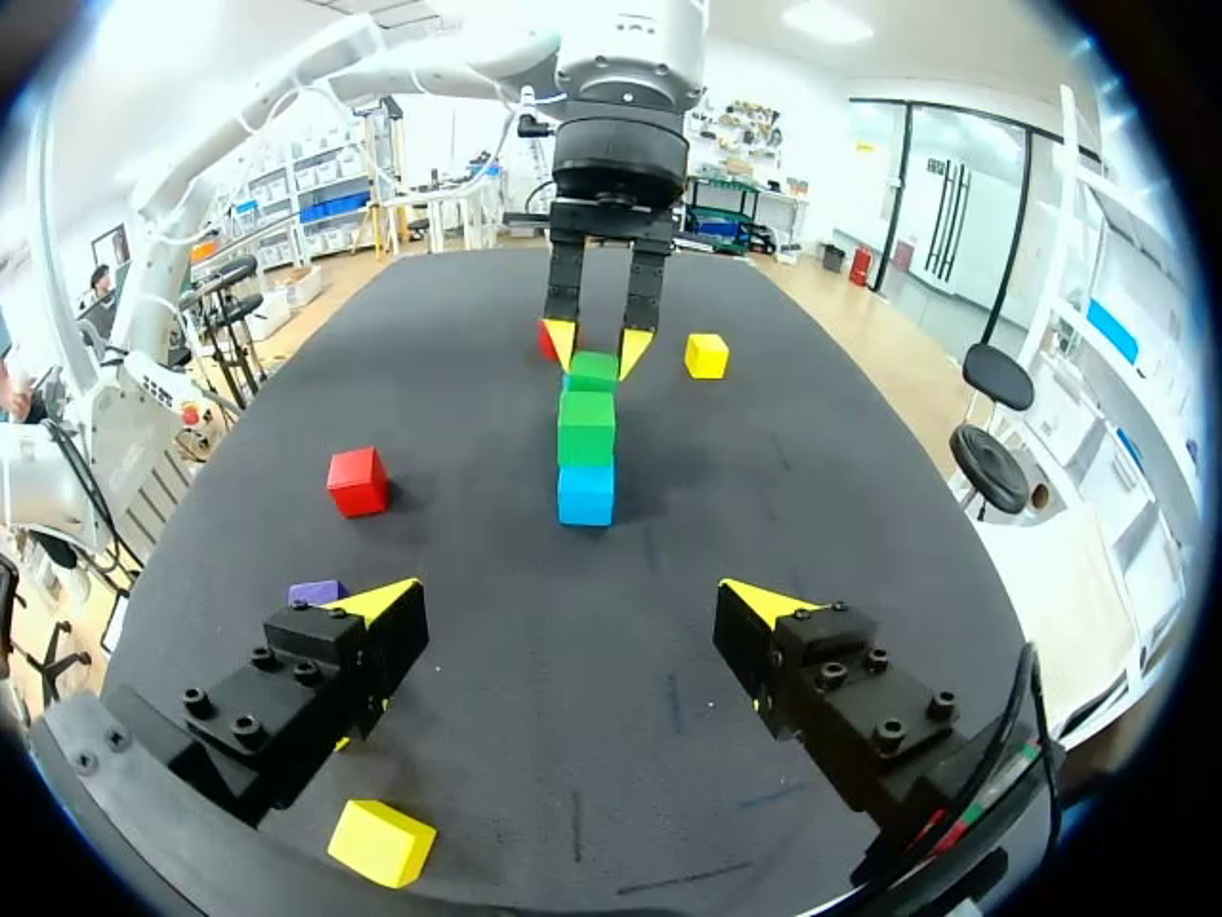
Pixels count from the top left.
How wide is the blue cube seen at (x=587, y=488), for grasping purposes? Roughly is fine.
0.03 m
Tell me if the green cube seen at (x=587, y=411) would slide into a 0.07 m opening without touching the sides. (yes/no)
Yes
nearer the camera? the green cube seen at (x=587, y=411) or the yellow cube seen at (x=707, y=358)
The green cube
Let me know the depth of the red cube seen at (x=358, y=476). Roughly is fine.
0.21 m
